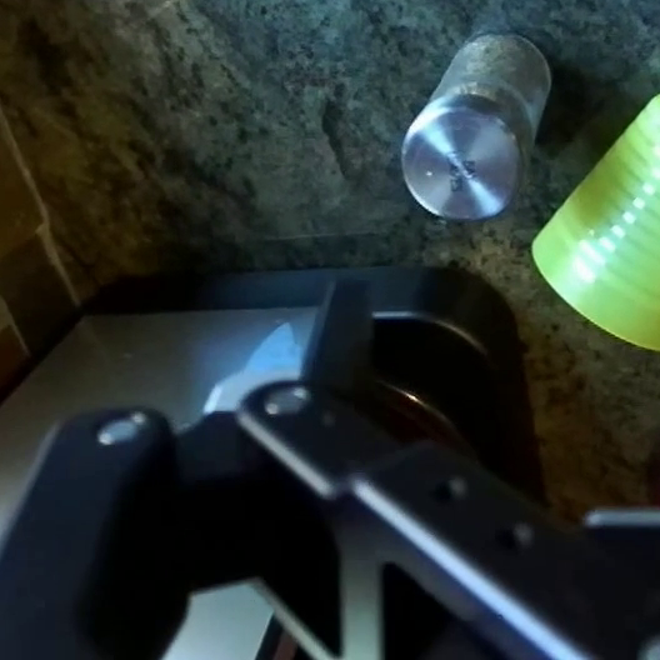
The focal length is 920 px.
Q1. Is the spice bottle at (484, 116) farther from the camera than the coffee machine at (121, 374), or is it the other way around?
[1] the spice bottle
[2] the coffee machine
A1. 2

